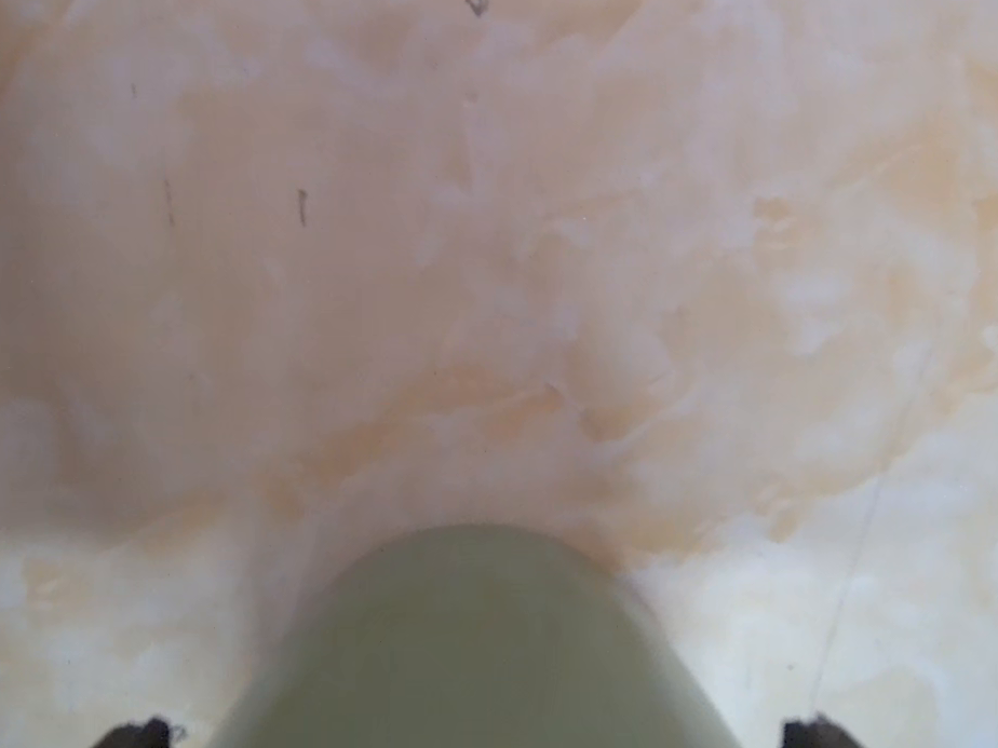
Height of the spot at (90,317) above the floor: 0.0 cm
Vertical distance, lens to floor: 13.8 cm
